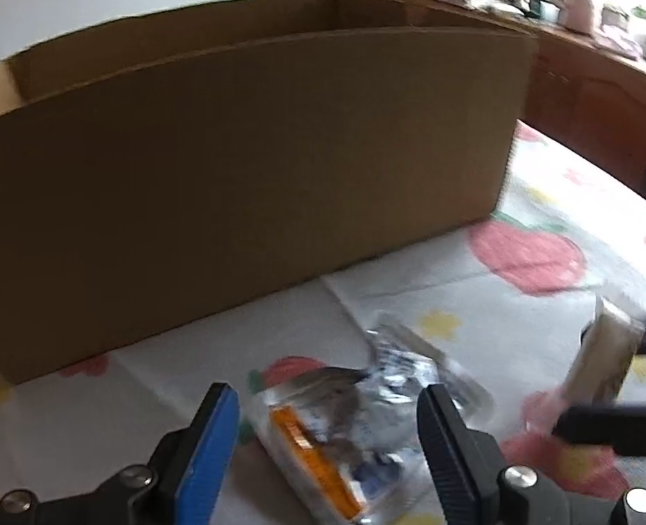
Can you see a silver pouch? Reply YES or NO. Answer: YES
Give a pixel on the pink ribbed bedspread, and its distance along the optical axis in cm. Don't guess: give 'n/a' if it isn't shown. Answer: n/a
